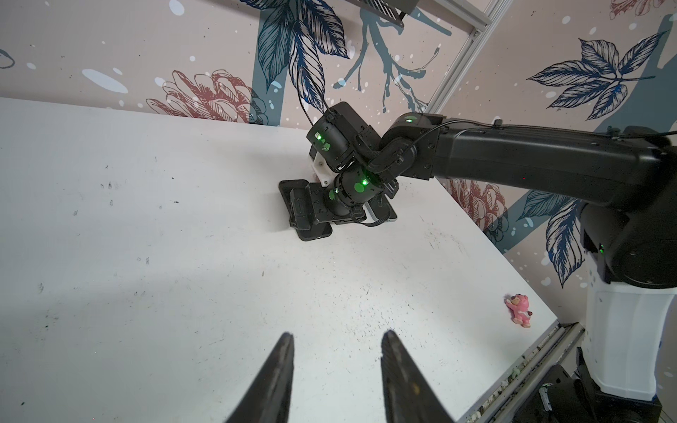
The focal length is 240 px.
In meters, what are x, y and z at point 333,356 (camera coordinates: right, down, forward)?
(-0.005, 0.203, 0.344)

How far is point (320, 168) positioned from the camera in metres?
0.41

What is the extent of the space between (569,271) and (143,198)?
966 millimetres

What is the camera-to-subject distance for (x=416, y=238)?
0.59 metres

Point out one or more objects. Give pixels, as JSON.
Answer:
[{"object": "phone", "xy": [311, 231]}]

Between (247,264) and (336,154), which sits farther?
(247,264)

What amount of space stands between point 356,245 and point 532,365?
423 mm

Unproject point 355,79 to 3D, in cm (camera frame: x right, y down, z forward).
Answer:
(5.7, -35.5, 71.4)

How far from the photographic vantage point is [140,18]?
0.44 m

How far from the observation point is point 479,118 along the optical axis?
0.77 metres

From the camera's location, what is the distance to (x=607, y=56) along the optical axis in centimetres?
52.9

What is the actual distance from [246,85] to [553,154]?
2.009ft

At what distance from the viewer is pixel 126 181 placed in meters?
0.40

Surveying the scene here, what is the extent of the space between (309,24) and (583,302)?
936 mm

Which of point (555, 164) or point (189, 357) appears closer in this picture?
point (555, 164)

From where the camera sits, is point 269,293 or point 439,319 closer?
point 269,293

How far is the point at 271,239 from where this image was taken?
0.43m

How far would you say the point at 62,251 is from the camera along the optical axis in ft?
1.00
